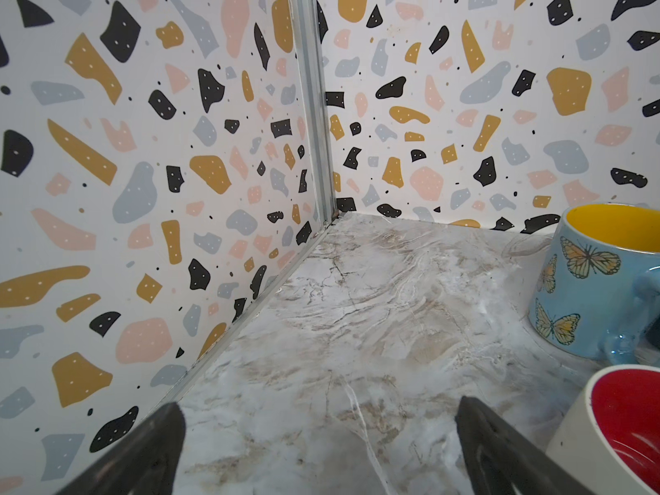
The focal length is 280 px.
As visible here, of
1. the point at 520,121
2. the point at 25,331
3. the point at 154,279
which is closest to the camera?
the point at 25,331

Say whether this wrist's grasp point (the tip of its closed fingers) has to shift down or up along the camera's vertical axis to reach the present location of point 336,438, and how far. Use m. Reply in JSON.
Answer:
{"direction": "down", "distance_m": 0.099}

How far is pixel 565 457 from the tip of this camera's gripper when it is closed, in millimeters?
188

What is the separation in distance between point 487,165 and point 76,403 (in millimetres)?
600

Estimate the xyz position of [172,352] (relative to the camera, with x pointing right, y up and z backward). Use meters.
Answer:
(-0.199, -0.124, -0.338)

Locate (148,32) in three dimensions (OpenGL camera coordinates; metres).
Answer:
(-0.182, 0.201, -0.283)

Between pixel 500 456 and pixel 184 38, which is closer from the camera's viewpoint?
pixel 500 456

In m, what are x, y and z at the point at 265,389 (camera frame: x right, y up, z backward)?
(-0.066, -0.136, -0.276)

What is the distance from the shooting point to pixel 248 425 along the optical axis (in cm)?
24.8

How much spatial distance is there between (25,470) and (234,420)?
179 mm

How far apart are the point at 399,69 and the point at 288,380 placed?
0.451 metres

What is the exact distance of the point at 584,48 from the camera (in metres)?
0.360

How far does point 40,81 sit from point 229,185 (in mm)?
199

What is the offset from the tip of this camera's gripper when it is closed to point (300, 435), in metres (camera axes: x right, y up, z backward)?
(-0.023, -0.100, -0.145)

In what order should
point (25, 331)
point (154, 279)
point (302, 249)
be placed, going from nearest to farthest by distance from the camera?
point (25, 331) → point (154, 279) → point (302, 249)

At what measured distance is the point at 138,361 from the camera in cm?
30.3

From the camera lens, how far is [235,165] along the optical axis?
1.304 feet

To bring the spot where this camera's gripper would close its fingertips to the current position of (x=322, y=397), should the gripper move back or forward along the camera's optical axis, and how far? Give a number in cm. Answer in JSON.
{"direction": "forward", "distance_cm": 17.1}

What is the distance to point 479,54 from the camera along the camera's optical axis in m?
0.404

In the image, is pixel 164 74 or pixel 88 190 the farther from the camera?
pixel 164 74

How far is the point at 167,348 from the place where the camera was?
0.332 meters

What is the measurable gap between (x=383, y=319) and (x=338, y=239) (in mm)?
198

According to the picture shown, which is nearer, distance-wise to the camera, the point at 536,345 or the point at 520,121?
the point at 536,345

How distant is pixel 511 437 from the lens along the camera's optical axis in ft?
0.238

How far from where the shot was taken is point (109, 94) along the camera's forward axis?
0.846 feet

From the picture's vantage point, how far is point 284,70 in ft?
1.504

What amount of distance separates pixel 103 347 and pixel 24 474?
4.18 inches
